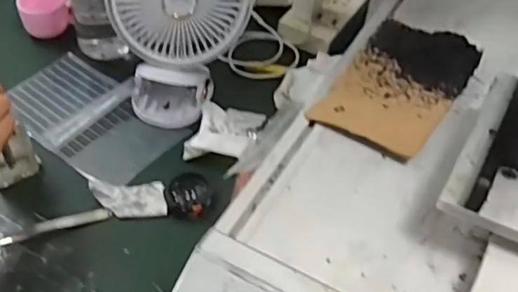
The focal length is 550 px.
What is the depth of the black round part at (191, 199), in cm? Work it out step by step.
Edge pixels: (163, 193), (213, 193)
Real span ~ 5.3 cm
Span in the image = 213 - 163 = 50 px
Distance from the camera = focal length * real span / span in the image = 550 * 5.3 / 50 = 58.3 cm
